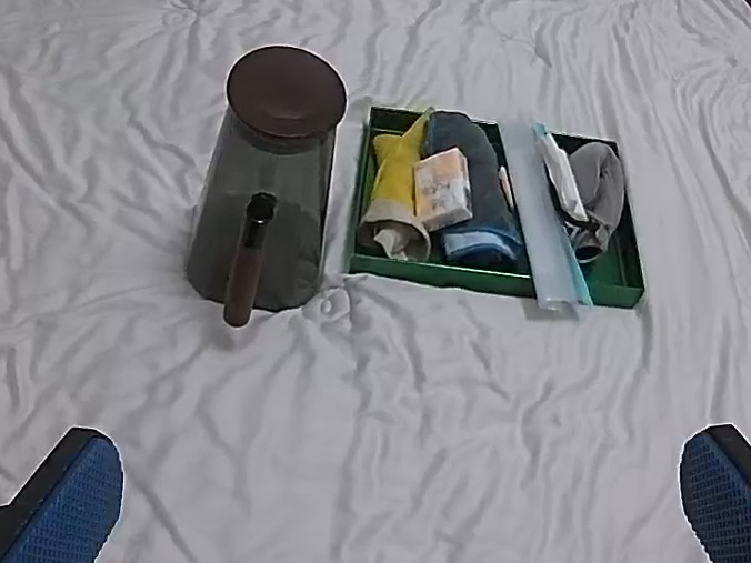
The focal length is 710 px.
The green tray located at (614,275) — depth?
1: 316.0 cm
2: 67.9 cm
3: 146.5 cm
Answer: 2: 67.9 cm
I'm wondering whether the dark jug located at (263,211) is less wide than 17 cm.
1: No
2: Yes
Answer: 2: Yes
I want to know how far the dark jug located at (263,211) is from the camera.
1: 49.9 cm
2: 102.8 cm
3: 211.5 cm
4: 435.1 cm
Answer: 1: 49.9 cm
